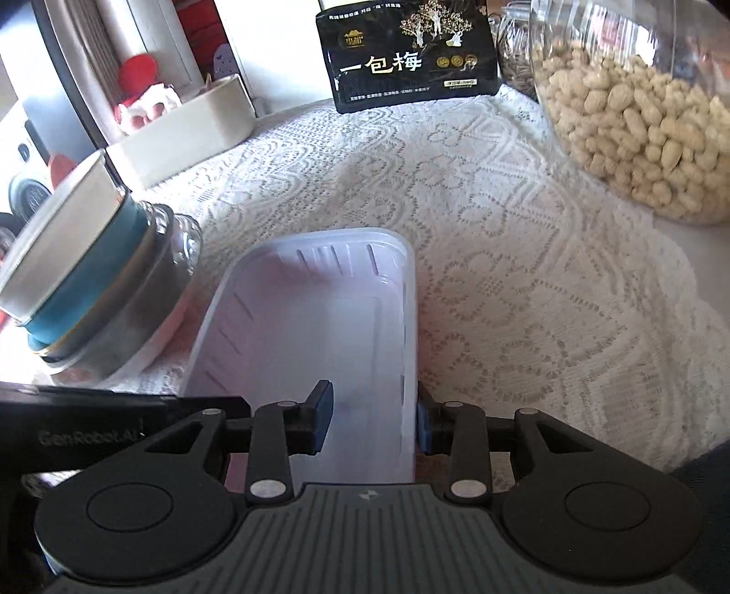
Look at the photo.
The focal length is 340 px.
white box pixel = (182, 133)
